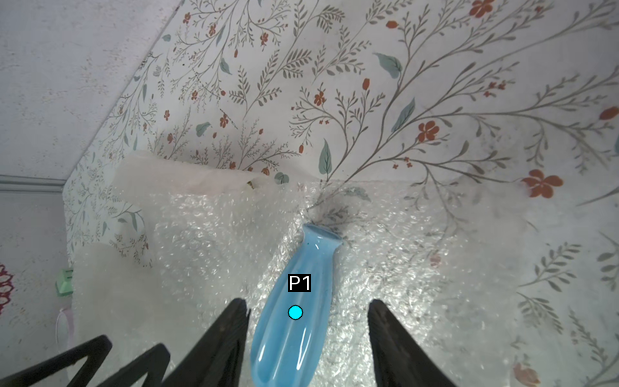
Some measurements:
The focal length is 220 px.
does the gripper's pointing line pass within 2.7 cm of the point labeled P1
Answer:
no
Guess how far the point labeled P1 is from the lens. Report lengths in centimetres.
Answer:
16.8
